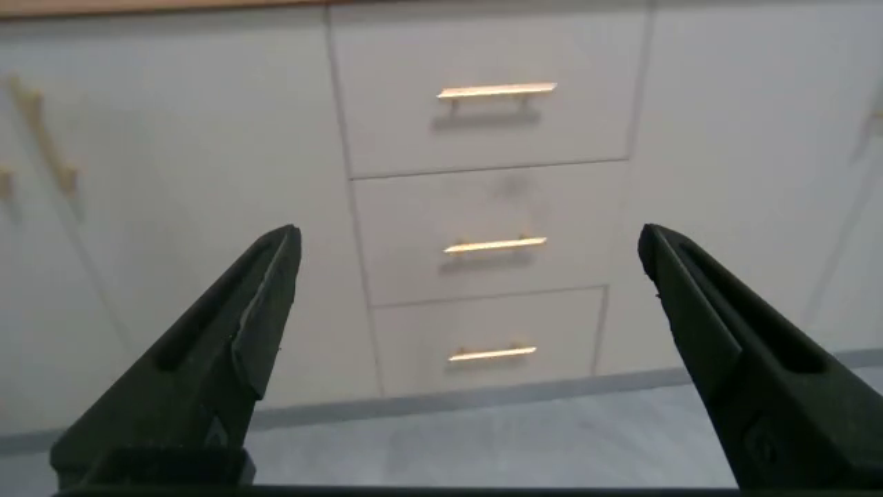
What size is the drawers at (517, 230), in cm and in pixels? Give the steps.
Physical size ≈ 40.9 cm
Endpoints: (363, 243), (617, 222)
Apparent size = sqrt((617 - 363)^2 + (243 - 222)^2) = 255 px
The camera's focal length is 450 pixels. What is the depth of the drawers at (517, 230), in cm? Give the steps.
Depth = focal length * physical size / apparent size = 450 * 40.9 / 255 = 72.2 cm
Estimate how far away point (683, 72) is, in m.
0.61
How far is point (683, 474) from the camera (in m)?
0.80
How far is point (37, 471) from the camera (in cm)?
83.2
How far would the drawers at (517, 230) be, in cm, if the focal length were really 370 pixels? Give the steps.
Depth = focal length * physical size / apparent size = 370 * 40.9 / 255 = 59.3 cm
